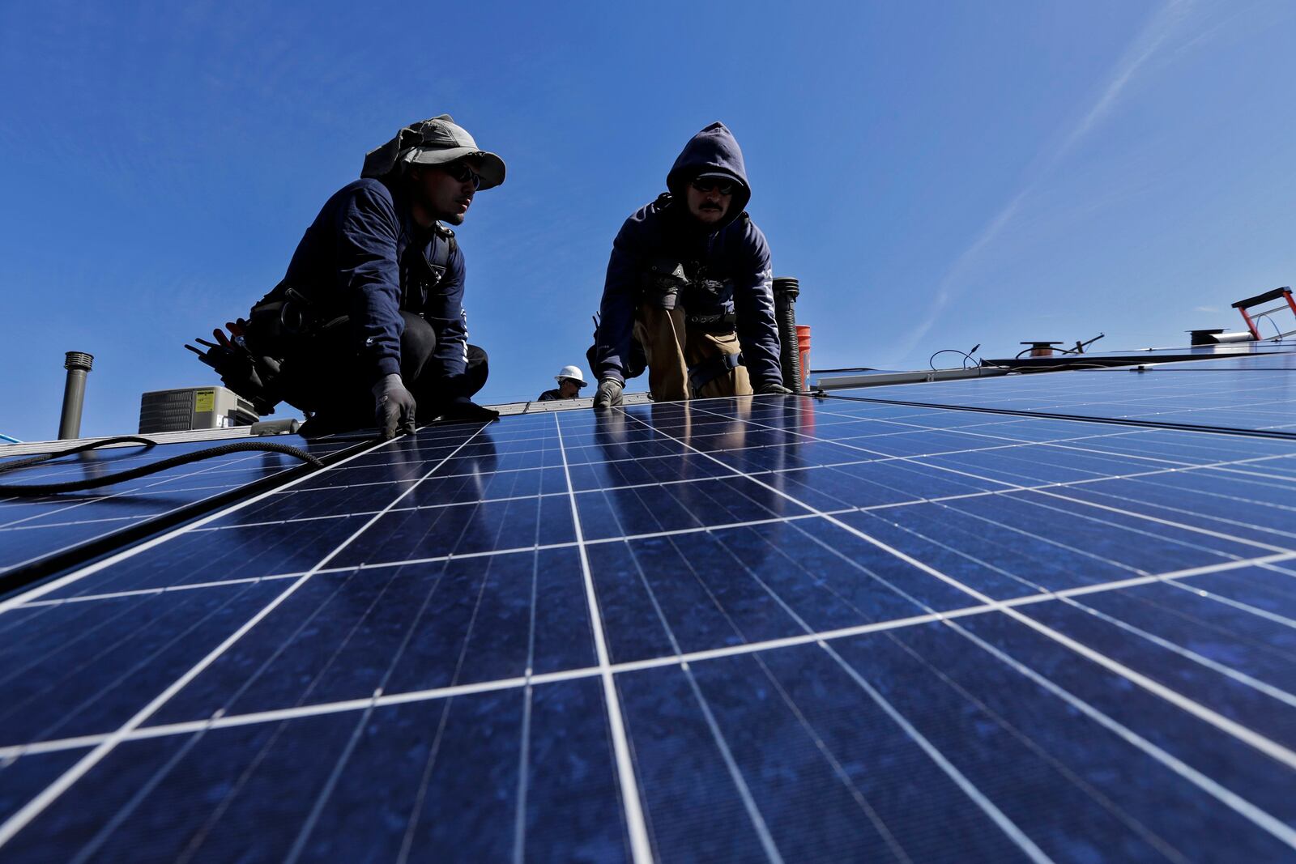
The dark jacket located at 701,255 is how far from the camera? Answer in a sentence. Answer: In camera coordinates, the dark jacket located at 701,255 has a depth of 185 cm.
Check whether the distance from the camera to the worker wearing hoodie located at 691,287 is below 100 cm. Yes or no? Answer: no
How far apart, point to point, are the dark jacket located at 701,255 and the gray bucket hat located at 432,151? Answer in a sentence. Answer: A straight line from the dark jacket located at 701,255 to the gray bucket hat located at 432,151 would be 78 cm long.
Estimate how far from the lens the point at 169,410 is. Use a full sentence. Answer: The distance from the camera to the point at 169,410 comes out to 243 cm.
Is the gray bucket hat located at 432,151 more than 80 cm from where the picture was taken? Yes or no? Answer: yes
